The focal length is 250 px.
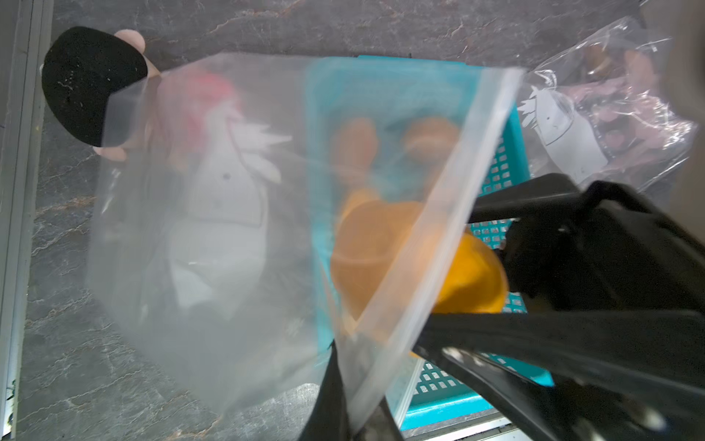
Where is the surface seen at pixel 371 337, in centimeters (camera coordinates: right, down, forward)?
(0.7, 4.2, 8.8)

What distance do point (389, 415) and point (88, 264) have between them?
1.287ft

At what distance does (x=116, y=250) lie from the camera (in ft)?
0.965

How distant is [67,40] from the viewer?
0.242 metres

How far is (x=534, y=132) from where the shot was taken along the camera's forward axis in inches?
15.93

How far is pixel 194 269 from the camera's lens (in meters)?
0.295

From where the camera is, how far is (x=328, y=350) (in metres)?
0.291

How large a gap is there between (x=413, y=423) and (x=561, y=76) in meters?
0.518

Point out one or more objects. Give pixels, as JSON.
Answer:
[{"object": "clear zipper bag", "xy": [213, 213]}]

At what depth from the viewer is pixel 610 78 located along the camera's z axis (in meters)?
0.390

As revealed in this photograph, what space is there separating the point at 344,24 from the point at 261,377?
1.617 ft

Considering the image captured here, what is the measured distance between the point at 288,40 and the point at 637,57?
1.782ft

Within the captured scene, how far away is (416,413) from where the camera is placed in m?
0.230

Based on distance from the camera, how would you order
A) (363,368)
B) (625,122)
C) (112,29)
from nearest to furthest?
(363,368), (112,29), (625,122)

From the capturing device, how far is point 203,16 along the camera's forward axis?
0.366 metres

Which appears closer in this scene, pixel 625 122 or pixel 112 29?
pixel 112 29

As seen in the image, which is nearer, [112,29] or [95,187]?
[95,187]

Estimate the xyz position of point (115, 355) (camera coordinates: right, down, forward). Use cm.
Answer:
(-27.0, 15.5, 28.1)
